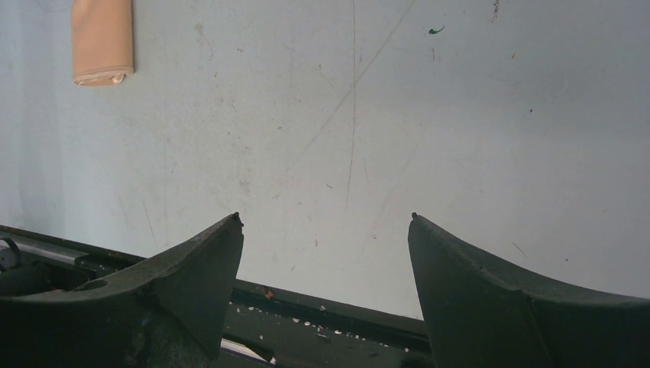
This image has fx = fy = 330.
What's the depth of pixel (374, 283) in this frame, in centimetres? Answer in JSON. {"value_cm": 31.1}
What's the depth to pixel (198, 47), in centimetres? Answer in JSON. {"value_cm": 35.0}
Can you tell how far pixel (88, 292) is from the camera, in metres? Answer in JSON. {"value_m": 0.067}
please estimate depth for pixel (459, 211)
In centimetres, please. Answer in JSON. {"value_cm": 27.8}
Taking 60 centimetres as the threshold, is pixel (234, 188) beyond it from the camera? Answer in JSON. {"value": false}
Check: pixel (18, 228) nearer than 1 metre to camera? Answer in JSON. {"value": true}
